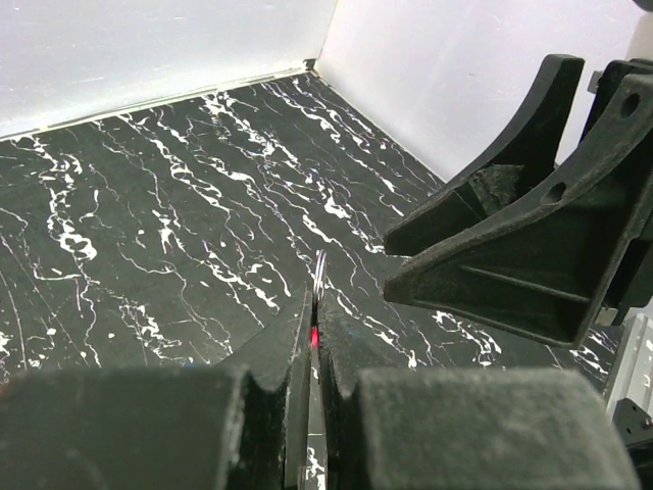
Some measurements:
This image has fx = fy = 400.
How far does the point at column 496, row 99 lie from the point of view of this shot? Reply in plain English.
I'd say 63.4 cm.
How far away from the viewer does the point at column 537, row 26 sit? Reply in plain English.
56.2 cm from the camera.
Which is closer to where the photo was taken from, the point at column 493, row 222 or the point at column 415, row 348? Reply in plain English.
The point at column 493, row 222 is closer.
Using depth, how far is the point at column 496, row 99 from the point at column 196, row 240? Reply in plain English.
About 51.2 cm.
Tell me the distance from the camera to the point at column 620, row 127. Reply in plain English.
12.4 cm.
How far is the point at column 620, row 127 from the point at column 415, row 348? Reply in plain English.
37.4 cm or so.
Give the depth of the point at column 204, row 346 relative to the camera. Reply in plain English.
About 38.8 cm from the camera.
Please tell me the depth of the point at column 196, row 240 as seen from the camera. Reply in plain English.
About 46.1 cm from the camera.
